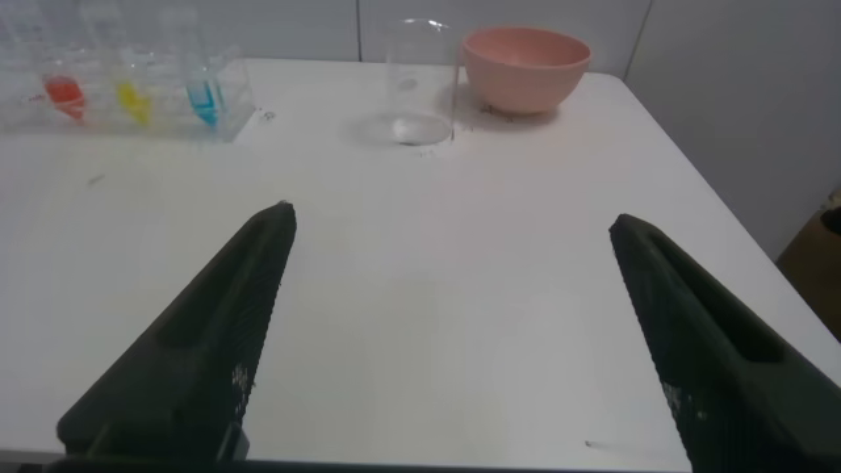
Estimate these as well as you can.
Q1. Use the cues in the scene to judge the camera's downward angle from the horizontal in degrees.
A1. 41 deg

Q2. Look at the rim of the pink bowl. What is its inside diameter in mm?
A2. 141 mm

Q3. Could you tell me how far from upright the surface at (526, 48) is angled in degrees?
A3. 21 deg

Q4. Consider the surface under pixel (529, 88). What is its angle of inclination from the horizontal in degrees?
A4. 70 deg

